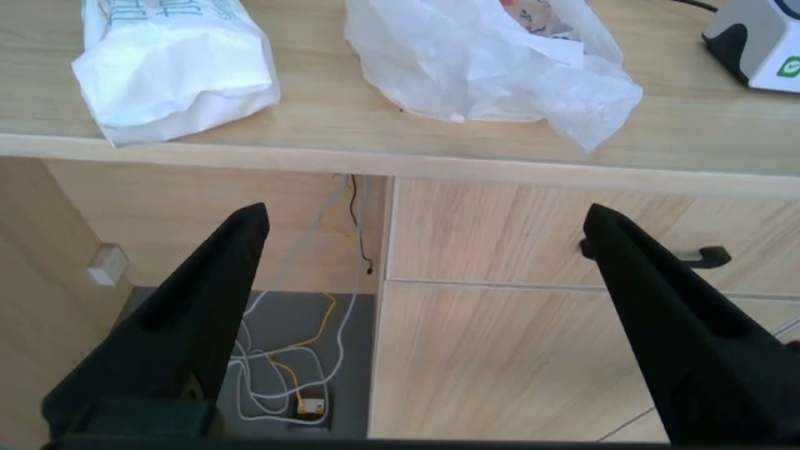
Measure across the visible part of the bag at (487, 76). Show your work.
Actual size ≈ 18.9 cm
Edges: (364, 76), (629, 76)
Size in the image = 629 - 364 = 265 px
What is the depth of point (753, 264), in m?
0.372
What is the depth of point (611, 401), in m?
0.630
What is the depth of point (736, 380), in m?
0.073
